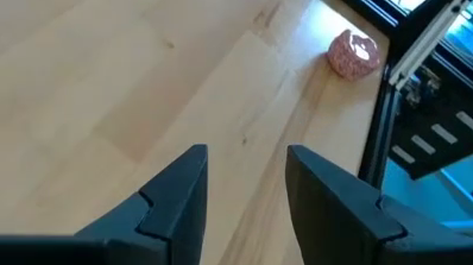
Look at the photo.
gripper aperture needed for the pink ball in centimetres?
I'd estimate 6.2 centimetres.
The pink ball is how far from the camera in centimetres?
Roughly 47.2 centimetres.
